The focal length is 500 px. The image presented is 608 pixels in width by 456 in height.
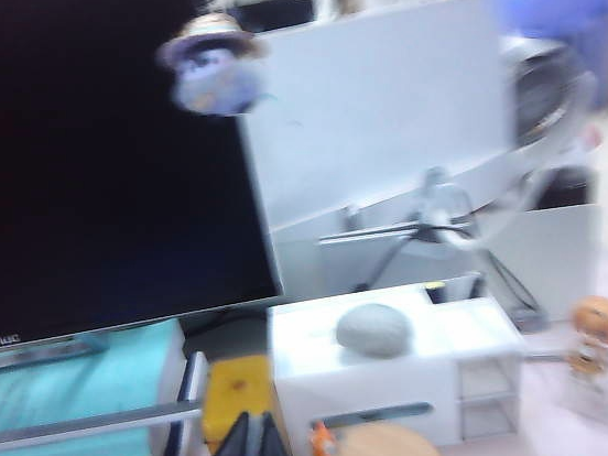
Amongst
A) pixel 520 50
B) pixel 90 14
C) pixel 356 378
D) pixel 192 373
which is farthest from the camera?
pixel 520 50

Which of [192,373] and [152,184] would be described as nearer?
[152,184]

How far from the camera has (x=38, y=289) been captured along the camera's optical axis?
0.464 m

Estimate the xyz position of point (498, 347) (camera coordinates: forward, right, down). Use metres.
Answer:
(0.466, 0.179, 0.110)

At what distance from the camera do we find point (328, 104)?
0.637 m

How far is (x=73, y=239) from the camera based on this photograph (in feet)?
1.463

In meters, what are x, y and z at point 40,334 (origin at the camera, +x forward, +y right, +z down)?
(0.484, -0.253, 0.102)

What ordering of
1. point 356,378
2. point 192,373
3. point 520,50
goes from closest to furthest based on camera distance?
1. point 356,378
2. point 192,373
3. point 520,50

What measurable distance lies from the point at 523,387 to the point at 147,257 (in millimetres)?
436

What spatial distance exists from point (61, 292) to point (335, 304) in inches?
10.84

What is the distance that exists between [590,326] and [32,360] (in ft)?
2.029

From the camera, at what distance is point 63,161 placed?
1.371 feet

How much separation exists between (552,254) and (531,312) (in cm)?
7.9

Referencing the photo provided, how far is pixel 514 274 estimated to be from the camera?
2.051 feet

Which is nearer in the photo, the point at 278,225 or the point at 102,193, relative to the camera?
the point at 102,193

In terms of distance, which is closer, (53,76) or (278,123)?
(53,76)

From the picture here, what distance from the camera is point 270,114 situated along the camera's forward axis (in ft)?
2.009

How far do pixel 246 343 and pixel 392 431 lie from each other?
32.3cm

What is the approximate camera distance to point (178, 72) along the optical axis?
0.381 m

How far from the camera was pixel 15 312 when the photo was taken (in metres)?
0.472

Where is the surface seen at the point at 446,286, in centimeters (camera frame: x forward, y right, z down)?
(55.3, 15.7, 6.5)

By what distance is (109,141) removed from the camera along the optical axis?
16.27 inches

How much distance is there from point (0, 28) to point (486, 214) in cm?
51.8
